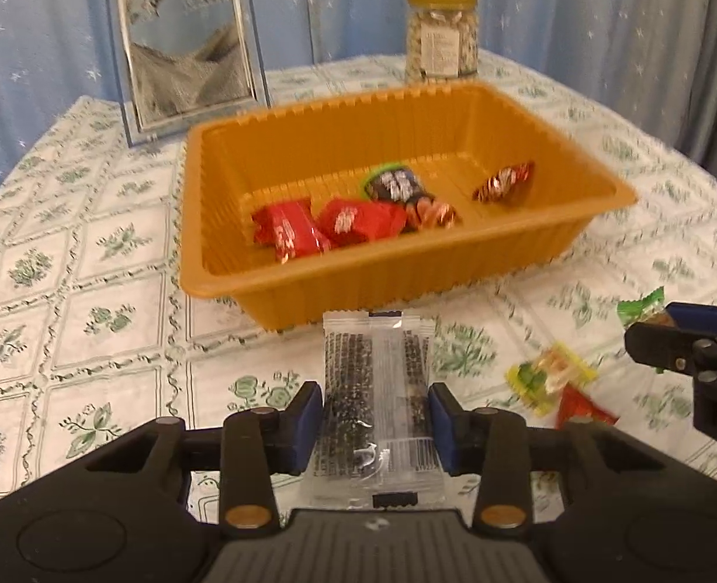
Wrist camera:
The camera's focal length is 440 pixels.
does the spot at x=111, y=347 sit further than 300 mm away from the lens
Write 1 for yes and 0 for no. 0
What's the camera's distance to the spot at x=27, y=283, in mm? 292 mm
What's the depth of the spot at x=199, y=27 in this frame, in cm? 42 cm
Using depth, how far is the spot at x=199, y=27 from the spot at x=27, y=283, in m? 0.34 m
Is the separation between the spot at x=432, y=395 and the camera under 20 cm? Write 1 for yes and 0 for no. 1
